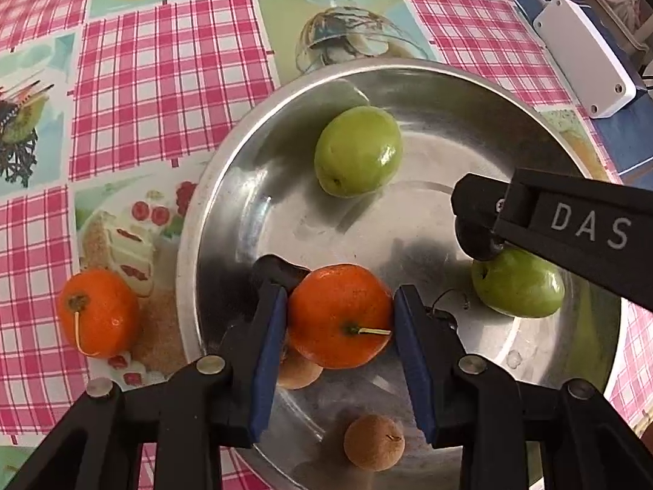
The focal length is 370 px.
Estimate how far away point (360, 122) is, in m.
0.166
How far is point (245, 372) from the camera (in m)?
0.077
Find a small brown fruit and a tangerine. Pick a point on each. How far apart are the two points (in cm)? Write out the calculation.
Small brown fruit: at (374, 441), depth: about 12.5 cm
Tangerine: at (340, 310), depth: about 11.2 cm
Offset across the image: about 6.3 cm
Depth offset = 12.5 - 11.2 = 1.3 cm
Straight-line distance = sqrt(offset across the image^2 + depth offset^2) = sqrt(6.3^2 + 1.3^2) = 6.4 cm
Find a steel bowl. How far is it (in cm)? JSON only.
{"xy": [259, 201], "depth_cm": 16.8}
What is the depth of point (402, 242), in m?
0.185
